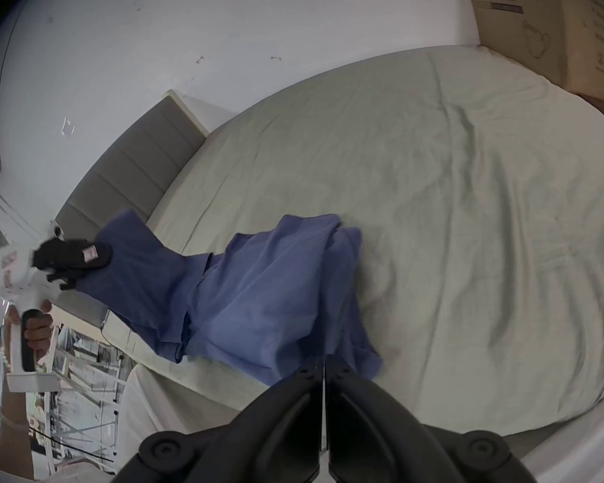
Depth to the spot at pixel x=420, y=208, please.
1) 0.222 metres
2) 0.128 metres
1
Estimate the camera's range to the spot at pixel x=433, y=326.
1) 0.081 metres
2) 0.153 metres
2
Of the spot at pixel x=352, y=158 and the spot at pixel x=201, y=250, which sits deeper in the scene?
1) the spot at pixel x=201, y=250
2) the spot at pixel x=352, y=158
1
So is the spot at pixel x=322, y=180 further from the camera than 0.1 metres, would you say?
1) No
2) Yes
2
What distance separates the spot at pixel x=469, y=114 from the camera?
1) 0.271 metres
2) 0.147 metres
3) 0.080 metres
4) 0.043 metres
1
